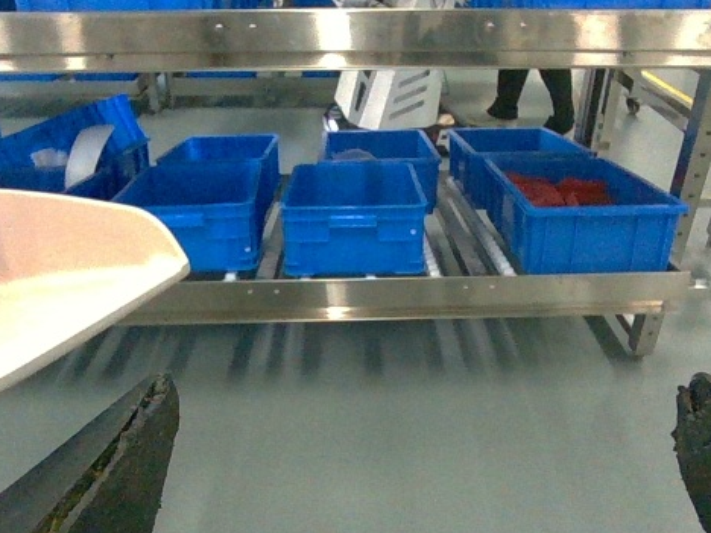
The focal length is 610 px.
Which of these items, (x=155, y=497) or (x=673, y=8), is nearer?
(x=155, y=497)

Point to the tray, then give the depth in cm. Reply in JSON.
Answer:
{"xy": [37, 275], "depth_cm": 29.8}

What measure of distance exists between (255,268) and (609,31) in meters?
0.883

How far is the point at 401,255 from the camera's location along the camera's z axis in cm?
137.6

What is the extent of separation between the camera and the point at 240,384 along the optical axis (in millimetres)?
1576

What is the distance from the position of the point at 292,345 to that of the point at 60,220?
1443mm

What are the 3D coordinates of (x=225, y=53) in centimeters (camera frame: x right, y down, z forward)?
(-22.8, -37.5, 106.6)

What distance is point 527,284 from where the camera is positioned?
1.340 m

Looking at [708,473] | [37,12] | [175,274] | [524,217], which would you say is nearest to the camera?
[708,473]

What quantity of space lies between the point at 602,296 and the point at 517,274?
0.194 meters

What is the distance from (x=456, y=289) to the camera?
52.68 inches

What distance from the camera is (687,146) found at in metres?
1.362

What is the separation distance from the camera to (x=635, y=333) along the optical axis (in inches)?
63.91

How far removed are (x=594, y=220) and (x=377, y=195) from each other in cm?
63.3

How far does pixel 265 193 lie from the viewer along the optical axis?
1.631 metres

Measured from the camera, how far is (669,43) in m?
1.086

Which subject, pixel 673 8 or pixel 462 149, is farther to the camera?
pixel 462 149

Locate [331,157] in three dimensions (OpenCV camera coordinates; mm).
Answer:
(-76, -353, 1956)
